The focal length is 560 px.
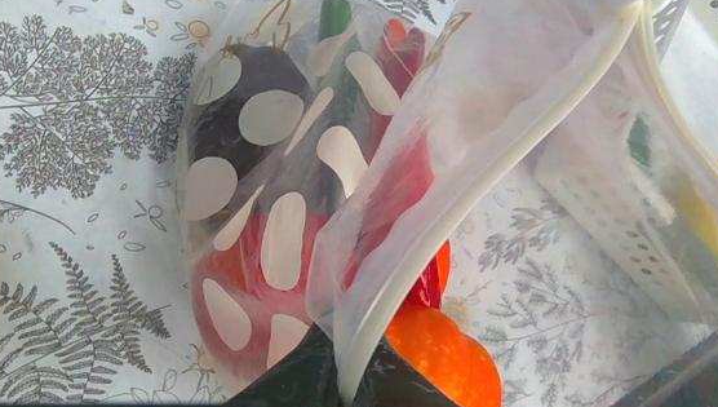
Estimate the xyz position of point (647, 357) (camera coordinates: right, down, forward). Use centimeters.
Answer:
(23.3, 12.4, 43.8)

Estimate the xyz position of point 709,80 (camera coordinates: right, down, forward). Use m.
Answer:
(0.329, -0.114, 0.529)

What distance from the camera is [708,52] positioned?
21.07 inches

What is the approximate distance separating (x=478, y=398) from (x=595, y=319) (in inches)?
10.23

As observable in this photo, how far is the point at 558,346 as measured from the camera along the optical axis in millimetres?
396

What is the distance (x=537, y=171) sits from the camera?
40.5cm

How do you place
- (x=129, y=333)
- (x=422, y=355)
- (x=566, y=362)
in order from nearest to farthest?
(x=422, y=355) → (x=129, y=333) → (x=566, y=362)

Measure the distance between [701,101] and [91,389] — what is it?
0.547 meters

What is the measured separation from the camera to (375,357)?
4.03 inches

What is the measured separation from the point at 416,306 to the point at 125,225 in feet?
0.514

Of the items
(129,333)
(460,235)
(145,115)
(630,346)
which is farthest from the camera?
(630,346)

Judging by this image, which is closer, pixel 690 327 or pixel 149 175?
pixel 149 175

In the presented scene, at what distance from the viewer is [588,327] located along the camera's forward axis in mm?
412

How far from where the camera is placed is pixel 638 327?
0.438 m

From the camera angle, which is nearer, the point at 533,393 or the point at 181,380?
the point at 181,380

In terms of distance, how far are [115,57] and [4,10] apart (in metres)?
0.052

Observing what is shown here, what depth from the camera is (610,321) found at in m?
0.425

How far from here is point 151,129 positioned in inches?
11.46

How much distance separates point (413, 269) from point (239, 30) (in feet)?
0.835

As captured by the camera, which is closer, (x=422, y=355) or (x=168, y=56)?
(x=422, y=355)

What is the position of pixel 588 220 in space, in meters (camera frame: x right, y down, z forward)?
(0.172, 0.013, 0.416)

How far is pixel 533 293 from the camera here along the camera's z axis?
0.393 metres

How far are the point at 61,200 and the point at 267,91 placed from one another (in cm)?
11.7
